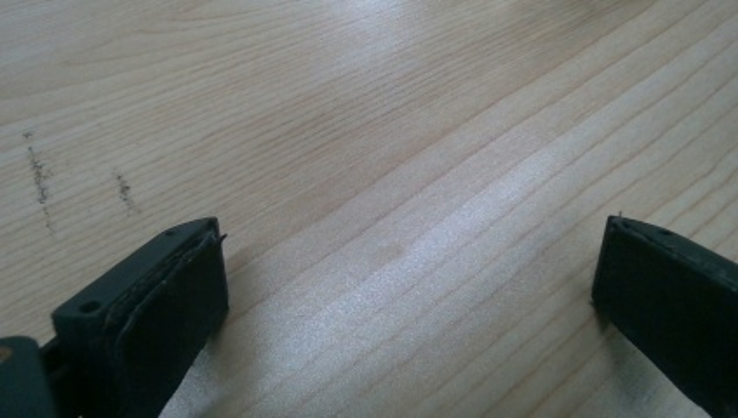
Pixel (463, 67) sits 131mm from the camera.
From the lens, pixel (354, 359) is about 90mm away.
The depth of pixel (154, 67) is 131mm.
For pixel (406, 265) versus pixel (658, 229), closer to the camera is pixel (658, 229).
Checking pixel (218, 303) against pixel (79, 49), the one with less depth is pixel (218, 303).
distance from pixel (406, 265) to pixel (218, 303) is roughly 47mm
